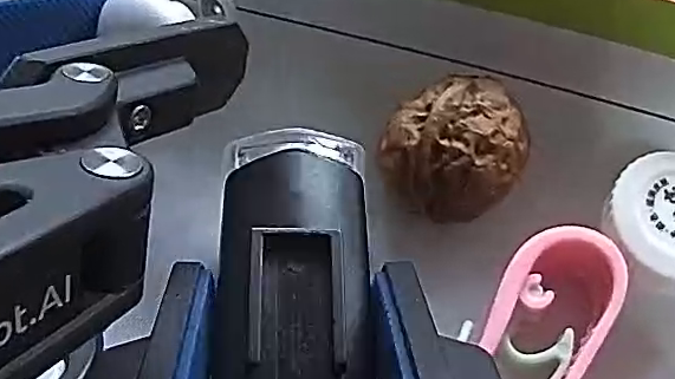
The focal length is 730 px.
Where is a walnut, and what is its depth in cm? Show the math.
Position in the image: (456, 145)
Endpoints: (394, 193), (516, 105)
Apparent size = sqrt((516 - 394)^2 + (193 - 105)^2) = 150 px
Physical size ≈ 2.8 cm
Depth = focal length * physical size / apparent size = 730 * 2.8 / 150 = 13.6 cm
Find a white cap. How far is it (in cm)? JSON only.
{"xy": [674, 209], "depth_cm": 11.7}
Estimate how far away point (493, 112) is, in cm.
13.0
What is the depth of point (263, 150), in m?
0.125
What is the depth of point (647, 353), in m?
0.120
